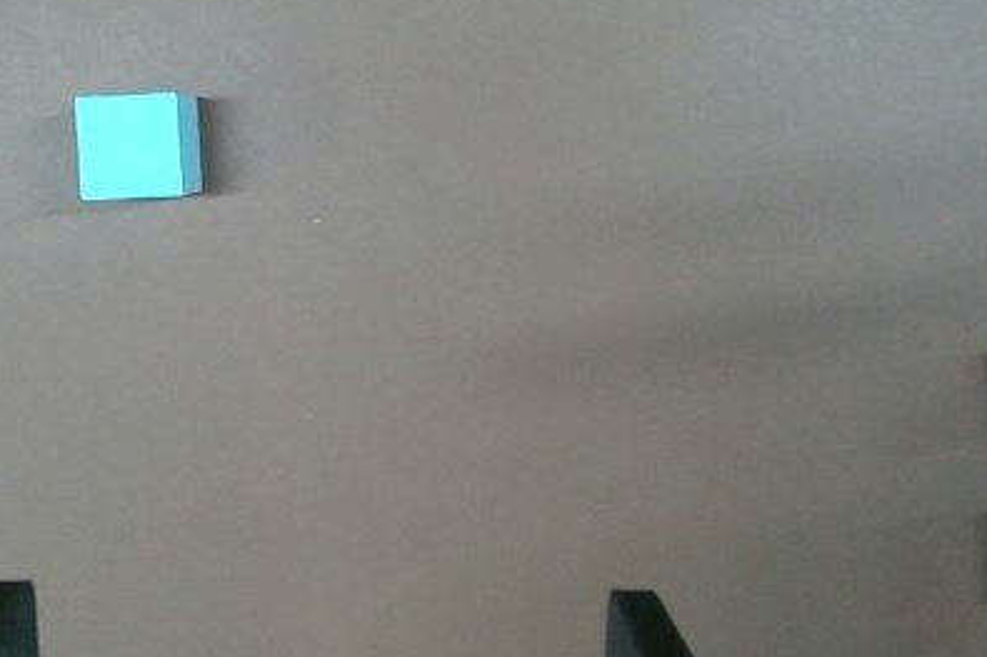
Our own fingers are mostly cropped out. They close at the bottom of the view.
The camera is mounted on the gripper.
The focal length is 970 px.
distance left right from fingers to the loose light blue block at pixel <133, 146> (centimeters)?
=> 13.3 left
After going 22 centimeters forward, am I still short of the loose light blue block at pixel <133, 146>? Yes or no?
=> Yes.
